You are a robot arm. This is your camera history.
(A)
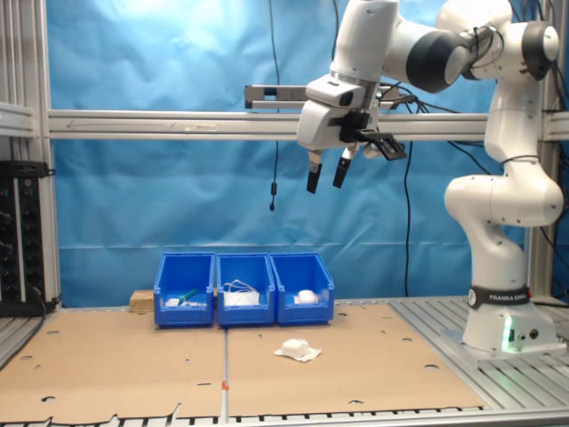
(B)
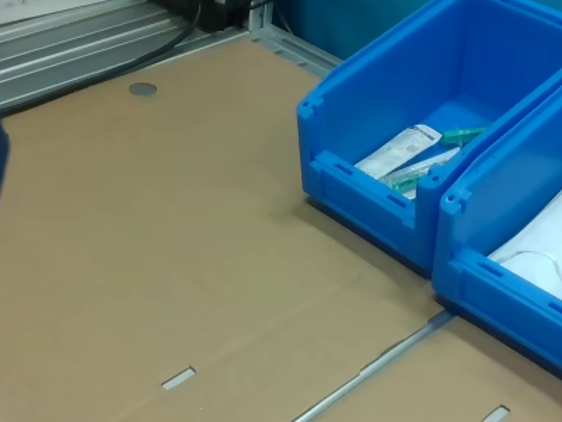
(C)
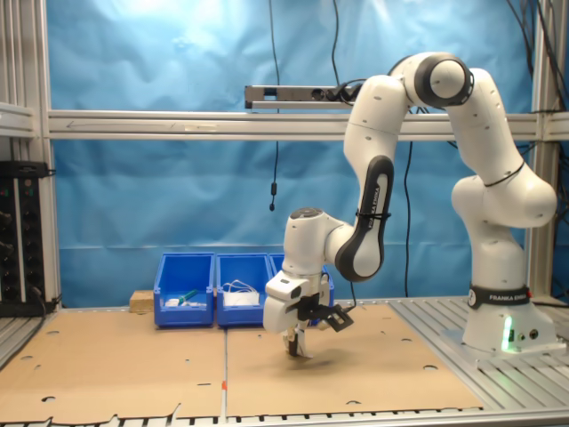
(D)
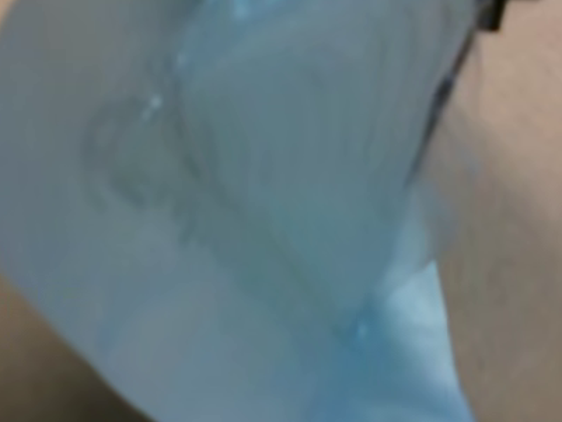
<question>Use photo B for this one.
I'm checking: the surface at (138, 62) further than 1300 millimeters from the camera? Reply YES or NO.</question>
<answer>NO</answer>
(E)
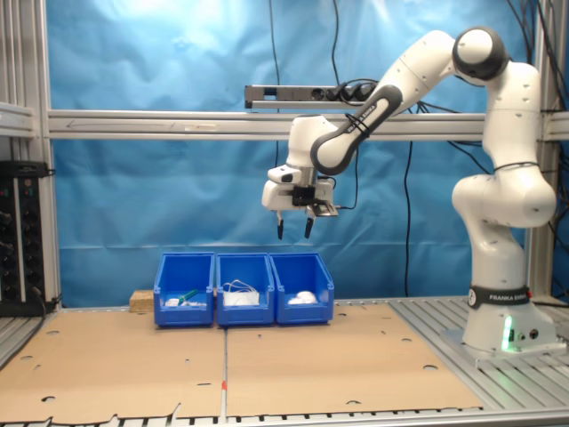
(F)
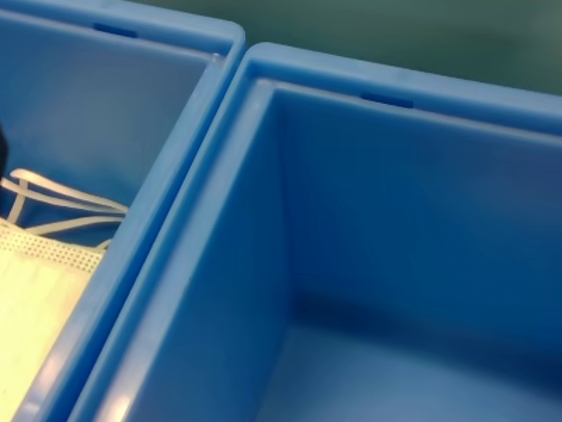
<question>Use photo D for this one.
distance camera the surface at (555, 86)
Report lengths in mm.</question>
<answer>141</answer>
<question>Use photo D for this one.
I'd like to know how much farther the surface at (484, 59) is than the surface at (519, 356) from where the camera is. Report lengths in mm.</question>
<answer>39</answer>
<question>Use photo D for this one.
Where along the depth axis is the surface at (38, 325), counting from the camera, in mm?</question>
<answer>103</answer>
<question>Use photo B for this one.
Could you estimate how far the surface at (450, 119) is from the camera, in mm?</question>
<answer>870</answer>
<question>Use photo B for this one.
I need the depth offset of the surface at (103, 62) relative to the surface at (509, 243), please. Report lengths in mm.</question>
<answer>246</answer>
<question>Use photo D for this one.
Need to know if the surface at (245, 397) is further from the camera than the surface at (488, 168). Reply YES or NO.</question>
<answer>NO</answer>
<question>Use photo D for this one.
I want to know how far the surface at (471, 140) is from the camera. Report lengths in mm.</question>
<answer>128</answer>
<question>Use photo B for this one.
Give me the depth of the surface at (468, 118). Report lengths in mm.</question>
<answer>868</answer>
